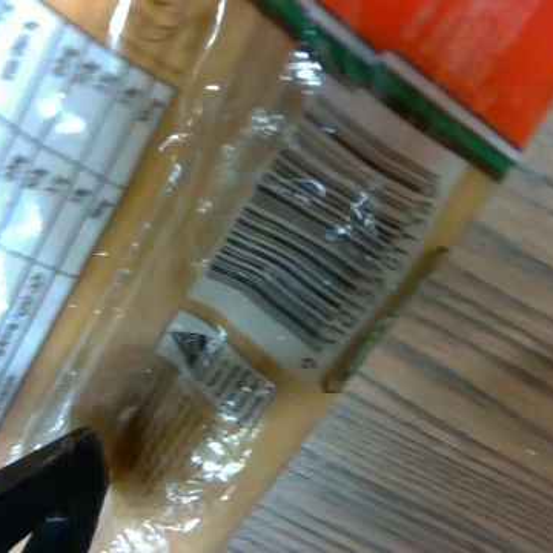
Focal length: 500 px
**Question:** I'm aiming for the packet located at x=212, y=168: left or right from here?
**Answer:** left

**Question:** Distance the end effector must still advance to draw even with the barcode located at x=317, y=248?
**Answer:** 0.02m

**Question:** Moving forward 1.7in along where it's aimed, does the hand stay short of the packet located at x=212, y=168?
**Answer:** no

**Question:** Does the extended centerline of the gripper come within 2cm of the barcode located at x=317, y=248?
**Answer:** no

